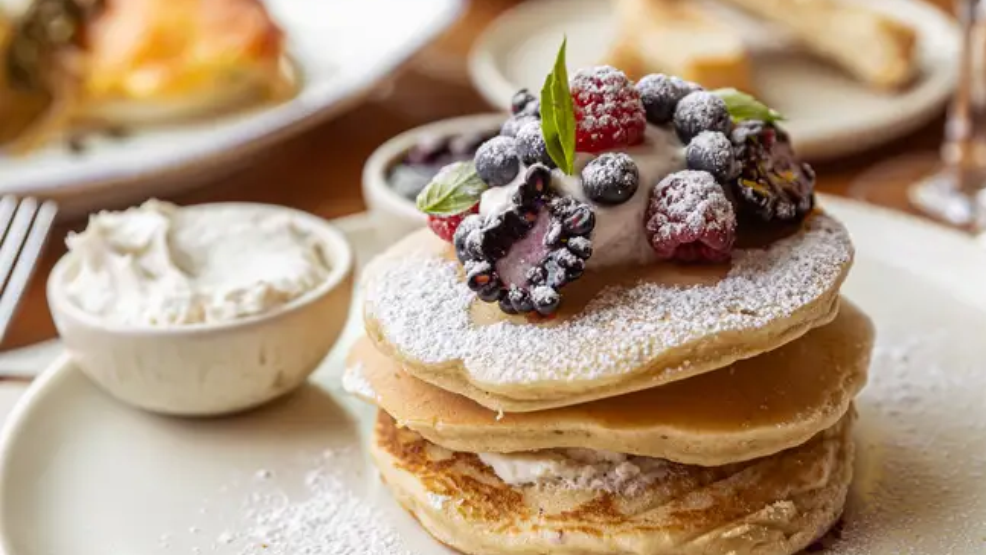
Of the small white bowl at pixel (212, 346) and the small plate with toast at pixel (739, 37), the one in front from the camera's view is the small white bowl.
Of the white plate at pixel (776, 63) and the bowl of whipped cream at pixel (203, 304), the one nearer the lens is the bowl of whipped cream.
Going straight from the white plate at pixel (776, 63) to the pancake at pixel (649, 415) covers 26.7 centimeters.
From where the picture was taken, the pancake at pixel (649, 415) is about 53.1 centimeters away.
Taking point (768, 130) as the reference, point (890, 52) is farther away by 17.9 centimeters.
